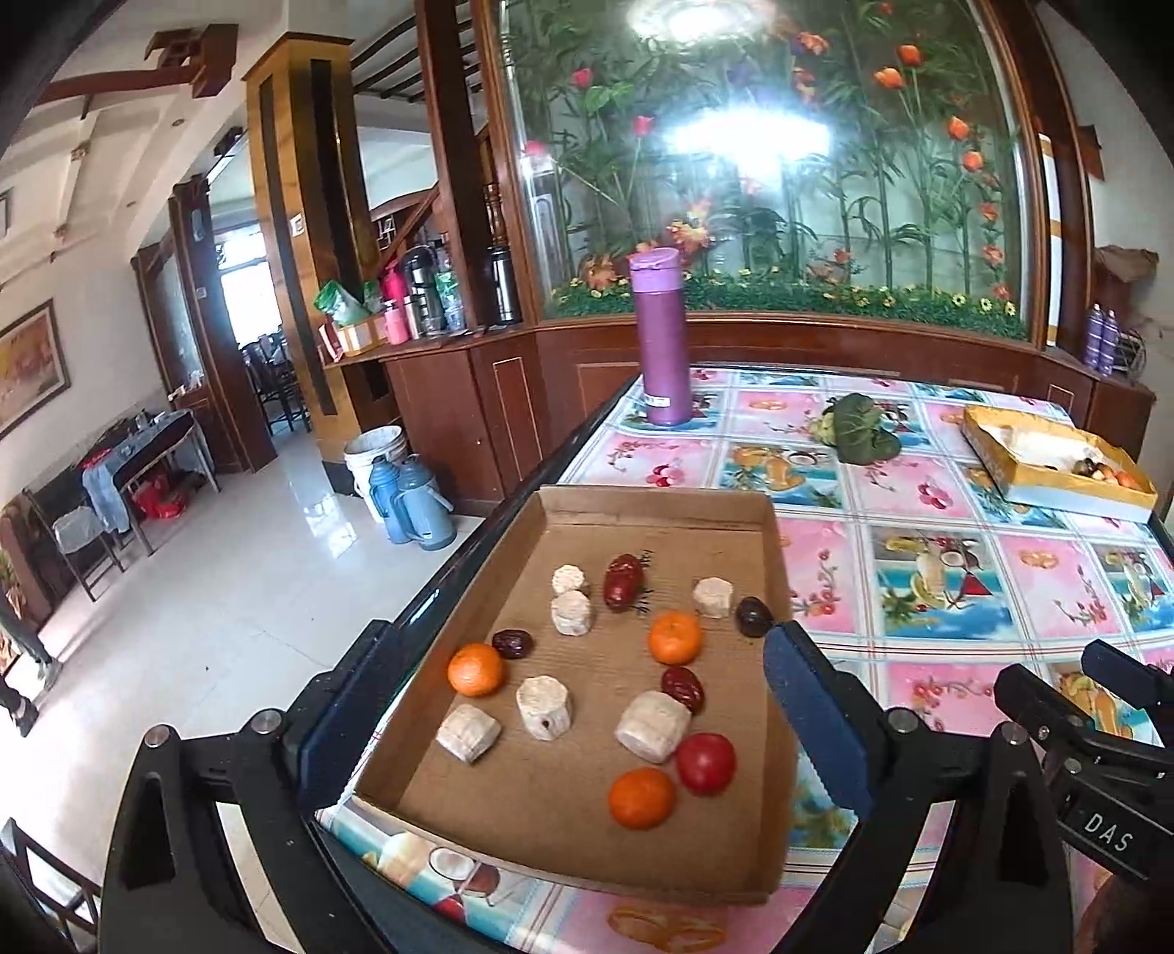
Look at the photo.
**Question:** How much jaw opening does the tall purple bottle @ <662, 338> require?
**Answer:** 6.0 centimeters

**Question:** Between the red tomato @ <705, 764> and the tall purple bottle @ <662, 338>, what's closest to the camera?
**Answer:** The red tomato

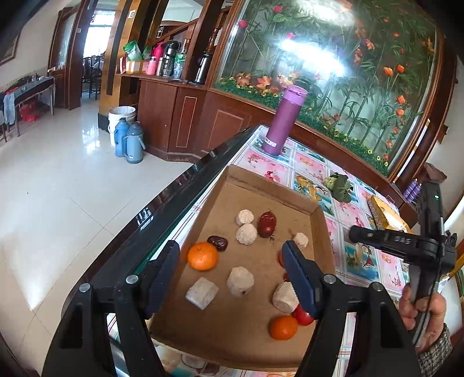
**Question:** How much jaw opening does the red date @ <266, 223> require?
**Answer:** 2.9 centimeters

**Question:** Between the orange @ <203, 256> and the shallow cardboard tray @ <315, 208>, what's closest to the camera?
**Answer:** The orange

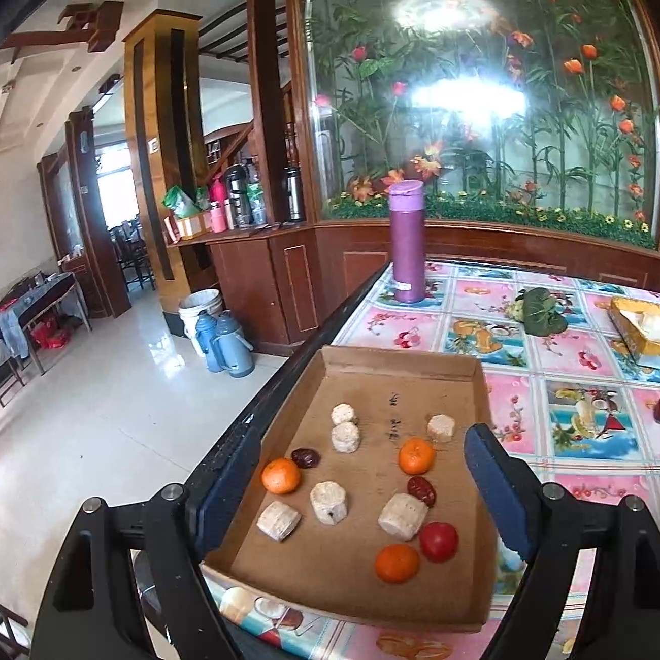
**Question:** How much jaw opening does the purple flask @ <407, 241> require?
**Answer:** 5.9 centimeters

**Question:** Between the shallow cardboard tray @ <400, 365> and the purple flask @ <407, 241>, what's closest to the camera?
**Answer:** The shallow cardboard tray

